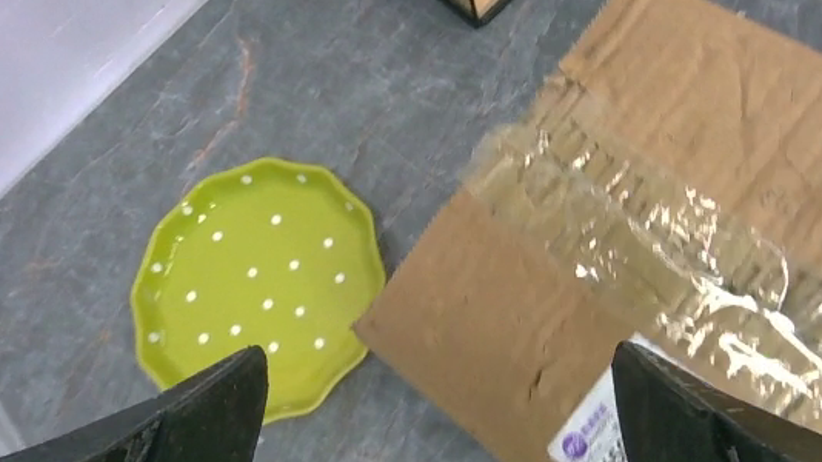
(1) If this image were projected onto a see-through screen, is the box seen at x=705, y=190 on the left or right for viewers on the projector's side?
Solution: Right
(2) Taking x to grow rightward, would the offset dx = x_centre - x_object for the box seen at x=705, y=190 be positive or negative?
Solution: Negative
